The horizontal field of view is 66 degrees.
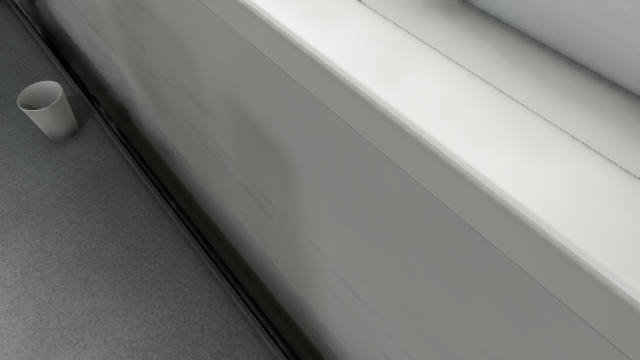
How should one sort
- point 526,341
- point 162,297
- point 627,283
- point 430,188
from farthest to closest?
point 162,297 → point 526,341 → point 430,188 → point 627,283

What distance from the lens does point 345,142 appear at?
30.5 cm

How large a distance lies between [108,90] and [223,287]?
0.668 metres

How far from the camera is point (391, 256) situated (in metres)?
0.344

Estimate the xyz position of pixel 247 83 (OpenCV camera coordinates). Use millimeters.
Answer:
(-57, -76, 387)

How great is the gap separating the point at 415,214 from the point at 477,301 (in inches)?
2.40

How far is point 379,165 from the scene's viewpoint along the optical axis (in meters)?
0.286

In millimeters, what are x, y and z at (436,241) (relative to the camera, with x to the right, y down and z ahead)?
(67, 35, 281)

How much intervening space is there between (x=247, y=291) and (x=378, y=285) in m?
0.746

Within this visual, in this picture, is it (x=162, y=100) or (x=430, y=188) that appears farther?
(x=162, y=100)

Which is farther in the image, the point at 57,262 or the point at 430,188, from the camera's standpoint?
the point at 57,262

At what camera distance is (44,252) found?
74.5cm

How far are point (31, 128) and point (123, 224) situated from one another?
30.4cm

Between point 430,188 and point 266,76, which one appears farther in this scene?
point 266,76

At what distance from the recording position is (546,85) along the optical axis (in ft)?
0.594

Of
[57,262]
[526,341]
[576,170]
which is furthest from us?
[57,262]

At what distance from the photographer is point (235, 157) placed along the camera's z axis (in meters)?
0.541

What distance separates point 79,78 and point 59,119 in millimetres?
815

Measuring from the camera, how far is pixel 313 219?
440mm

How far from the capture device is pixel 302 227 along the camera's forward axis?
1.577 ft

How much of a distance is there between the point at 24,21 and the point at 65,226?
0.629m

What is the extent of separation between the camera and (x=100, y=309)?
678 mm

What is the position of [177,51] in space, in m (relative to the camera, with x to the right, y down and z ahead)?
(-0.145, -0.131, 0.497)
